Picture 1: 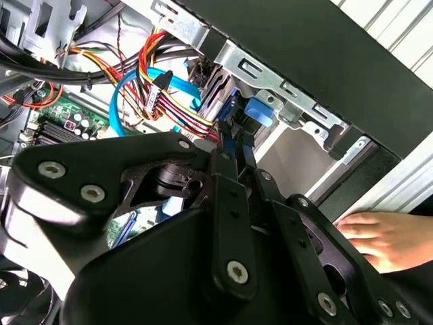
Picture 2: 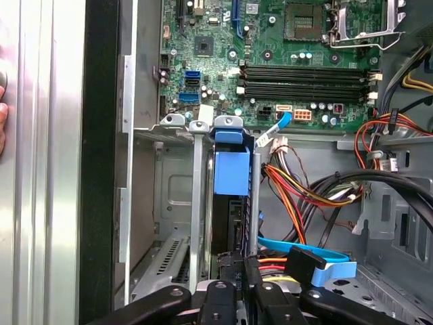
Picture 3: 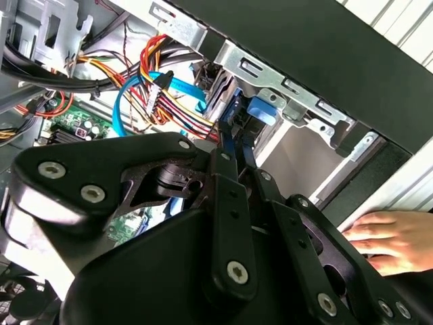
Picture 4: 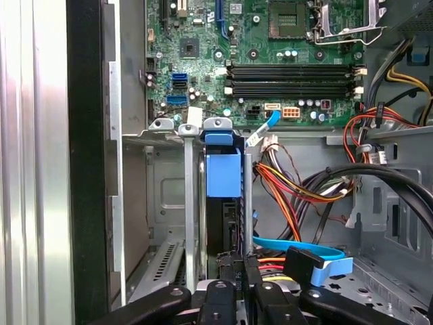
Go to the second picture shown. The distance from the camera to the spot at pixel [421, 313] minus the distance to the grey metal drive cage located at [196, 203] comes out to 3.7 centimetres.
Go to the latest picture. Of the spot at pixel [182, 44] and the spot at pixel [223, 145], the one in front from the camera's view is the spot at pixel [223, 145].
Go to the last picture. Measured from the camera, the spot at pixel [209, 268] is 17.0 centimetres away.
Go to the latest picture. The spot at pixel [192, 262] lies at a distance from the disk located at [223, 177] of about 5.8 centimetres.
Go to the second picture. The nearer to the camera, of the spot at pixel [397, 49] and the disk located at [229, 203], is the disk located at [229, 203].
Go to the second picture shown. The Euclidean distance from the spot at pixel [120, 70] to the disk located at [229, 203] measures 10.1 centimetres.
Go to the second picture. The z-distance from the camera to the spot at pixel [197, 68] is 30.1 centimetres.
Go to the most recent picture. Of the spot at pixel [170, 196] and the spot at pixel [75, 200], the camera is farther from the spot at pixel [170, 196].
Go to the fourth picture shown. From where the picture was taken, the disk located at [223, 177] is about 16.4 centimetres away.
